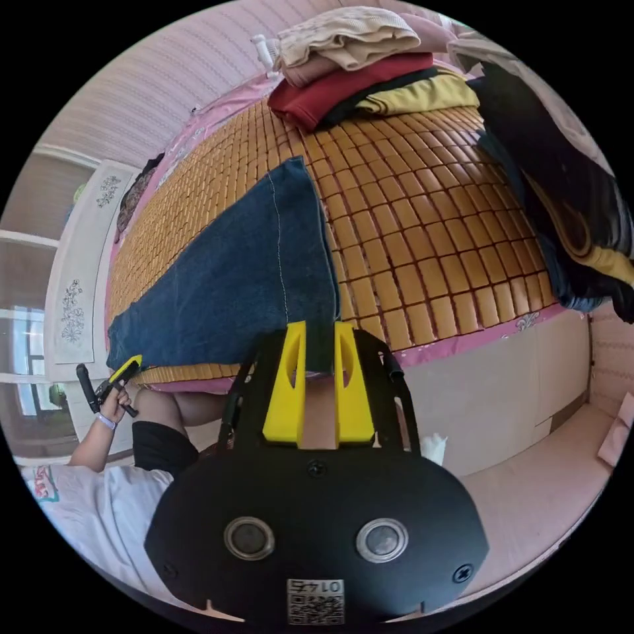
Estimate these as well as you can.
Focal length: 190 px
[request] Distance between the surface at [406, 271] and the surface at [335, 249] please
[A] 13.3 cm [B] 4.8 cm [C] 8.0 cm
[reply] C
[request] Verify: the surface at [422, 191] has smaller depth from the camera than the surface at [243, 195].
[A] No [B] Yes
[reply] B
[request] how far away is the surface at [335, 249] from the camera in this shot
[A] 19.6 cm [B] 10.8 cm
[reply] A
